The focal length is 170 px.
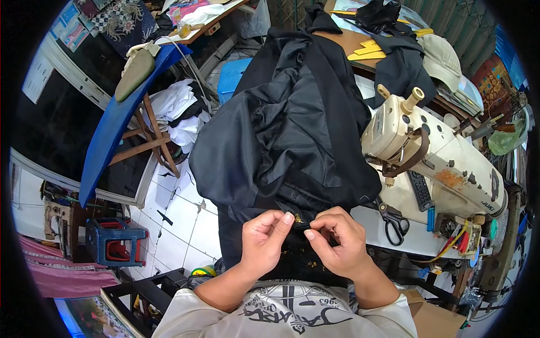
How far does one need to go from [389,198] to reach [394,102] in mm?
259

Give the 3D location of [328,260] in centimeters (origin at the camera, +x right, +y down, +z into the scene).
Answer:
(7.5, 12.8, 21.2)

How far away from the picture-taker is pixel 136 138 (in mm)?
1113

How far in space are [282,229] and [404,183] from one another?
0.337 m

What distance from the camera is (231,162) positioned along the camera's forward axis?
26.0cm

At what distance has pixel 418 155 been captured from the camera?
5.29 inches

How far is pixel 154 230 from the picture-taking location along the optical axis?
3.814 ft

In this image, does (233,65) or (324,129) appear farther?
(233,65)

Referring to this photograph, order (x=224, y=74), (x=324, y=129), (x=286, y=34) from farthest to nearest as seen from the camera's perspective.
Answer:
(x=224, y=74), (x=286, y=34), (x=324, y=129)

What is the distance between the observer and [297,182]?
273mm

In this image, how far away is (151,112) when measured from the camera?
0.732 meters

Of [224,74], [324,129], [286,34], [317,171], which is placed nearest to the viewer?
[317,171]

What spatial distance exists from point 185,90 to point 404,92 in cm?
110.9

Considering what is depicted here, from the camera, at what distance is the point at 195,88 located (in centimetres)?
94.6

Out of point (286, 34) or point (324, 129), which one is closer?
point (324, 129)

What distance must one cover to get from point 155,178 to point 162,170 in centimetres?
10.7

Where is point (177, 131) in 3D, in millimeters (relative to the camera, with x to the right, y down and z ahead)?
(-618, -239, 950)

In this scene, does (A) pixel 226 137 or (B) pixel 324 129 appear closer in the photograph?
(A) pixel 226 137

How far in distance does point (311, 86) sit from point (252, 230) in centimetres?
30.5

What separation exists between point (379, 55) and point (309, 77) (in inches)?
10.86

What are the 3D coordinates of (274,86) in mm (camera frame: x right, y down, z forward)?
(-3, -189, 365)

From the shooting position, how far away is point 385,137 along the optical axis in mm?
182

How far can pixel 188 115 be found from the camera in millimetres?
948
